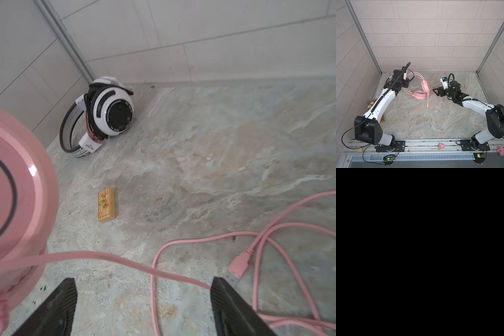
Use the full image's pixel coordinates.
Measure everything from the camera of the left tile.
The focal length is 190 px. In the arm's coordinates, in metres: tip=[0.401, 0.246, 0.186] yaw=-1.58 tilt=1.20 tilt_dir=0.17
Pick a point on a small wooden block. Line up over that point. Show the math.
Small wooden block: pixel (106, 204)
Going straight down, the gripper lands at: (203, 320)
Offset right in the image ≈ -0.138 m
Offset up in the image ≈ 0.169 m
Image right, in the arm's axes = (cos(yaw), sin(yaw)) = (cos(-1.58), sin(-1.58)) = (-0.009, -1.000)
Image up, in the arm's axes = (-sin(yaw), cos(yaw)) = (1.000, -0.009)
Move = offset right * image right + offset up * image up = -0.138 * (-0.009, -1.000) + 0.169 * (1.000, -0.009) = (0.170, 0.136) m
Target = tip + move = (0.401, 0.246) + (0.170, 0.136) = (0.571, 0.382) m
Length of the move = sqrt(0.170^2 + 0.136^2) = 0.218 m
Lined up before the move (within 0.02 m)? 0.218 >= 0.02, so no
